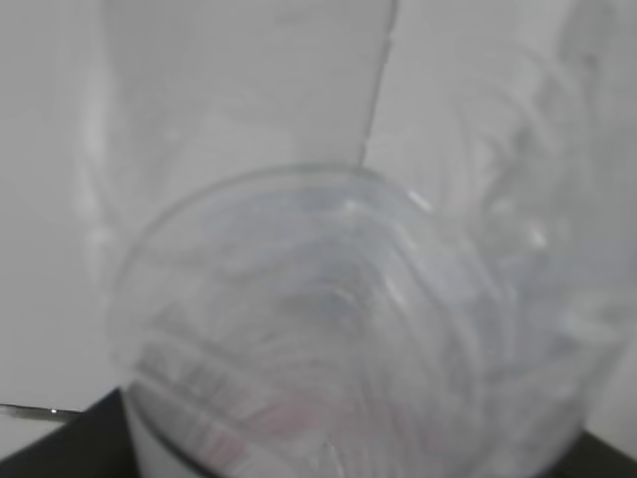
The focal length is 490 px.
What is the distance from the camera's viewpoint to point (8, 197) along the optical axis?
236mm

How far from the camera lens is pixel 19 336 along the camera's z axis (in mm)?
252
